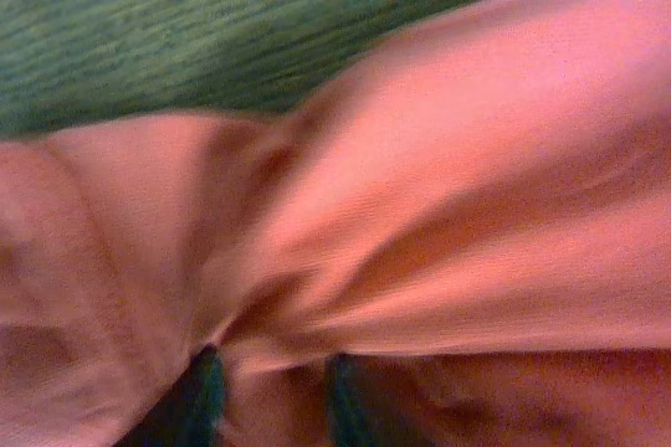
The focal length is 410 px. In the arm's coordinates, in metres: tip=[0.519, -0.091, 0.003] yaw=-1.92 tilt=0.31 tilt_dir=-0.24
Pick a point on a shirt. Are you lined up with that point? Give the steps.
Shirt: pixel (439, 186)
Where the gripper would land: (273, 360)
Error right in the image ≈ 0.037 m
Error up in the image ≈ 0.042 m
Image right, in the arm's axes = (cos(yaw), sin(yaw)) = (cos(-1.92), sin(-1.92)) = (-0.342, -0.940)
Image up, in the arm's axes = (-sin(yaw), cos(yaw)) = (0.940, -0.342)
Move = error right × image right + error up × image up = 0.037 × (-0.342, -0.940) + 0.042 × (0.940, -0.342) = (0.027, -0.049) m
New position = tip + move = (0.519, -0.091) + (0.027, -0.049) = (0.546, -0.140) m
Length of the move = √(0.027² + (-0.049)²) = 0.056 m
Lined up (within 0.02 m)? 0.056 ≥ 0.02, so no
